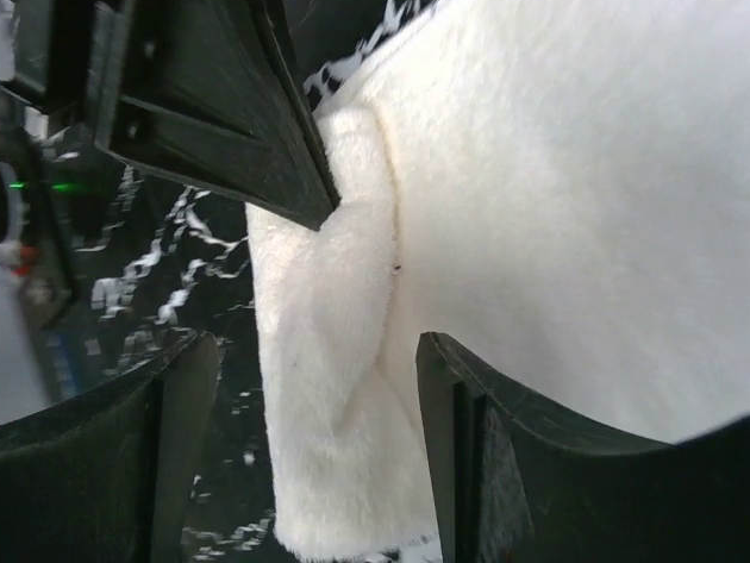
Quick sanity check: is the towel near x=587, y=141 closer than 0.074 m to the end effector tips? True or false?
false
